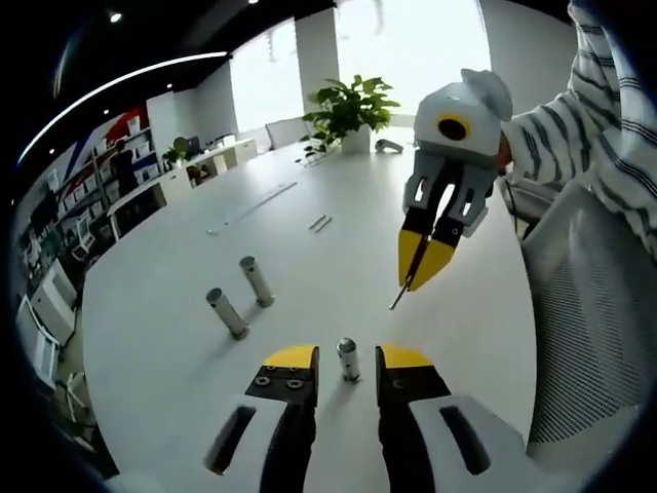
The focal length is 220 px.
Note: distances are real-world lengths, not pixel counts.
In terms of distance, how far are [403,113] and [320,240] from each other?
7.880ft

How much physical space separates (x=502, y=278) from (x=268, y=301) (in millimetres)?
313

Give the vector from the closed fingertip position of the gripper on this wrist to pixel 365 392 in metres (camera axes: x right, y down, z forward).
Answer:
(0.015, 0.065, 0.045)

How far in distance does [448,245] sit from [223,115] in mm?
4812

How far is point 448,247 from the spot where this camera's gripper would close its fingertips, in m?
0.108

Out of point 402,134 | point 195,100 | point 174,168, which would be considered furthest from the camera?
point 195,100

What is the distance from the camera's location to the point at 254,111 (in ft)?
9.673

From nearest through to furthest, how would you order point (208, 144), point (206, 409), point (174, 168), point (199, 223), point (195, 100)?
point (206, 409), point (199, 223), point (174, 168), point (208, 144), point (195, 100)

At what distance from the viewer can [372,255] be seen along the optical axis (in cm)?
31.1

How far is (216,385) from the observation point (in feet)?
0.533

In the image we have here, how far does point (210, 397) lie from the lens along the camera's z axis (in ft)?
0.492

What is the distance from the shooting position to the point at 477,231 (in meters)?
0.336

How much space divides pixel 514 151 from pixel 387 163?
1.906ft

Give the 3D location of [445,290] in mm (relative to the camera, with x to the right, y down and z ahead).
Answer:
(124, 48, 244)

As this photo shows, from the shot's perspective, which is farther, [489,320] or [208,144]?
[208,144]

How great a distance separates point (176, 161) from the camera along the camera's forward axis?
2082mm

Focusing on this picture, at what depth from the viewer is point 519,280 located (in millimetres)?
234

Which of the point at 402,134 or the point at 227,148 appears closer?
the point at 402,134

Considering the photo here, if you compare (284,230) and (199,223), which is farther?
(199,223)

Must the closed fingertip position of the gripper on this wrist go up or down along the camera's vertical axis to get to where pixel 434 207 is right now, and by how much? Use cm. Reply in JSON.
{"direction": "up", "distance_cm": 9.7}

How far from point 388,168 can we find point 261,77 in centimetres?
348.7

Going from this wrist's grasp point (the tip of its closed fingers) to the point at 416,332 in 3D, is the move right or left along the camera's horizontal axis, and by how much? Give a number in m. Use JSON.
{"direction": "right", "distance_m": 0.071}

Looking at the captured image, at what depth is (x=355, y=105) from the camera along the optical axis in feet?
2.382

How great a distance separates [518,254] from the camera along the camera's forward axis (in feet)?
0.905

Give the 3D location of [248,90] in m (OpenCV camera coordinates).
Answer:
(-1.645, -2.762, 2.728)

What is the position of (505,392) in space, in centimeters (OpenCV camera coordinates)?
(15.2, 13.4, 12.9)

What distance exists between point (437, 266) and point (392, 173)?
513mm
